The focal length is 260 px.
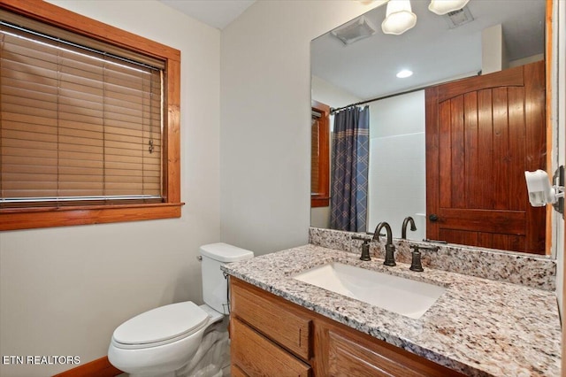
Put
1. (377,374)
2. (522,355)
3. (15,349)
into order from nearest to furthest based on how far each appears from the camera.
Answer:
(522,355) → (377,374) → (15,349)

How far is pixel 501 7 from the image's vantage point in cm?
94

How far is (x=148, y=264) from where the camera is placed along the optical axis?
1.82 m

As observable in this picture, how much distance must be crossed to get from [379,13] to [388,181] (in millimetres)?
792

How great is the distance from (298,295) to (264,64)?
155 centimetres

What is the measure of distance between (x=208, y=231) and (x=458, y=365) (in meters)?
1.91

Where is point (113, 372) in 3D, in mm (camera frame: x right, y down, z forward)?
(-1065, 1154, 1646)

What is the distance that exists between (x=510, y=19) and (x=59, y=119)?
219cm

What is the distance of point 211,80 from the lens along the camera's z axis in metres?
2.17

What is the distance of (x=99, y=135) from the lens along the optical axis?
65.3 inches

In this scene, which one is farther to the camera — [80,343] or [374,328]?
[80,343]

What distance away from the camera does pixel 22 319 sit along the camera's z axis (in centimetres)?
139

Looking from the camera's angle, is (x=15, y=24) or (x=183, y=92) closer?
(x=15, y=24)

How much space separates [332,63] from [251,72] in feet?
2.31

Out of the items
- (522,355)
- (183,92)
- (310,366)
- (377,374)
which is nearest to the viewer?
(522,355)

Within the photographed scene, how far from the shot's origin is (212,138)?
2172mm

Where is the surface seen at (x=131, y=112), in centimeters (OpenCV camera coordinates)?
(-104, -52, 179)

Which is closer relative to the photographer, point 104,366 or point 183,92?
point 104,366

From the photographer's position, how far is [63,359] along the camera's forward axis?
150 centimetres

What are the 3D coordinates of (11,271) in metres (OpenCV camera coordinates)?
(-1.42, 0.43, 1.37)

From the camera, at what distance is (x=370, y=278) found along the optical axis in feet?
3.50

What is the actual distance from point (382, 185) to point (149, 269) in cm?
163

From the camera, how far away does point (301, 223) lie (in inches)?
61.6
